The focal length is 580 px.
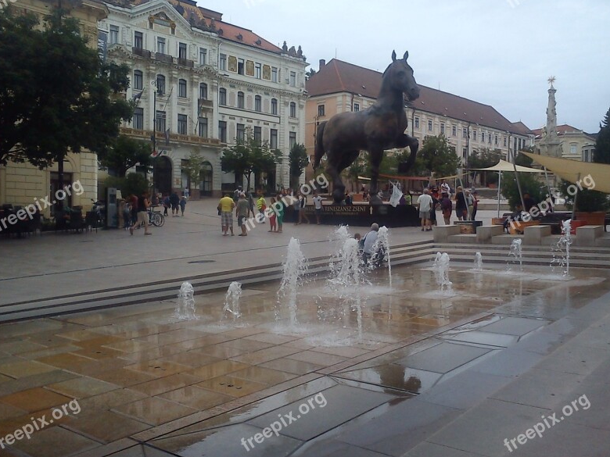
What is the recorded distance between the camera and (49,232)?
25.2m

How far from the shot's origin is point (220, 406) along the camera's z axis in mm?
5234

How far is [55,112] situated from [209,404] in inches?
768

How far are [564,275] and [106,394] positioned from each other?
11.1 m

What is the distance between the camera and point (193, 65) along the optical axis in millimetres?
60629

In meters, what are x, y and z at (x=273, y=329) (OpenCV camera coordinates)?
(-0.45, 1.44, 8.34)

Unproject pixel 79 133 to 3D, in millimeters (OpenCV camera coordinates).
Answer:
(-8862, -3717, 22908)

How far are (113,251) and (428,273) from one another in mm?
9954

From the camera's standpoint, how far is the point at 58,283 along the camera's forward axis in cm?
1217

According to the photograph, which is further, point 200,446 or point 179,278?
point 179,278

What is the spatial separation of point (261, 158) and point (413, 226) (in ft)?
120

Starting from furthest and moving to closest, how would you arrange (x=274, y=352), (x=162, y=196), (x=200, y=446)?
1. (x=162, y=196)
2. (x=274, y=352)
3. (x=200, y=446)

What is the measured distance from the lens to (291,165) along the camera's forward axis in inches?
2674

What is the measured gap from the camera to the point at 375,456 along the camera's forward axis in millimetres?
4072

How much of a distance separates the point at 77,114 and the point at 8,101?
2.48 meters

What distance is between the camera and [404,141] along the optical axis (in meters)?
24.3

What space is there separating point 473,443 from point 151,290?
8.56m

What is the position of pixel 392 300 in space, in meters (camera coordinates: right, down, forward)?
(1.59, 1.31, 10.64)

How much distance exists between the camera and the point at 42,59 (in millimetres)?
21592

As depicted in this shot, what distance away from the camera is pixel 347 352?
702 centimetres

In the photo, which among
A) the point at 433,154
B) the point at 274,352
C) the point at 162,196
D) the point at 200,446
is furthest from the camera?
the point at 433,154

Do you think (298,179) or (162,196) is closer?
(162,196)

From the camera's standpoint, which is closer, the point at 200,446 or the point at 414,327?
the point at 200,446
